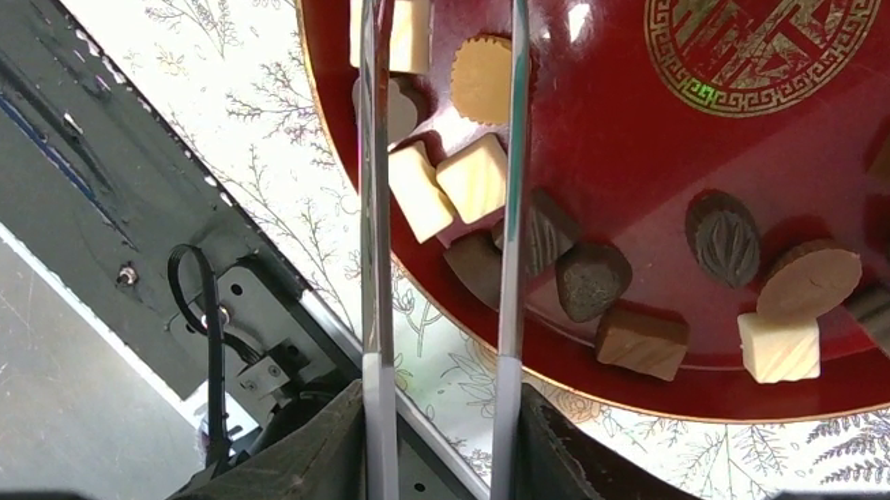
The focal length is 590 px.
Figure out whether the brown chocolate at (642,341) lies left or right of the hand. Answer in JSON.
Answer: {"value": "right"}
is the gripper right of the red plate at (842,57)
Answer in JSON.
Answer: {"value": false}
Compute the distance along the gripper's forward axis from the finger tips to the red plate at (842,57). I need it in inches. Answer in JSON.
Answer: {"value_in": 4.2}
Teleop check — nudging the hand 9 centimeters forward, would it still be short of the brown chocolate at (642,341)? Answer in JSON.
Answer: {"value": false}
